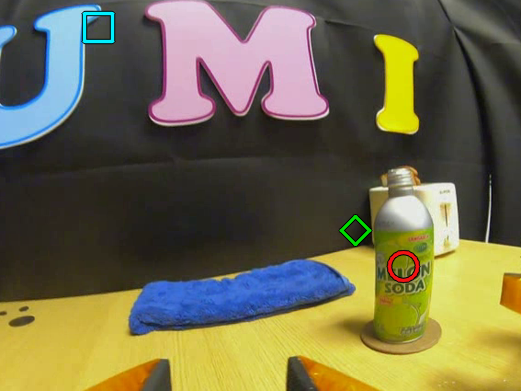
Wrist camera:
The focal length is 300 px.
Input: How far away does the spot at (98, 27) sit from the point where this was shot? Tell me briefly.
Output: The camera is 0.452 metres from the spot at (98, 27).
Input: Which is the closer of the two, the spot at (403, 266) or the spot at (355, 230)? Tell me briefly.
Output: It looks like the spot at (403, 266) is nearer.
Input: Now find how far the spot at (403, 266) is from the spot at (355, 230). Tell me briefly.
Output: They're about 0.477 metres apart.
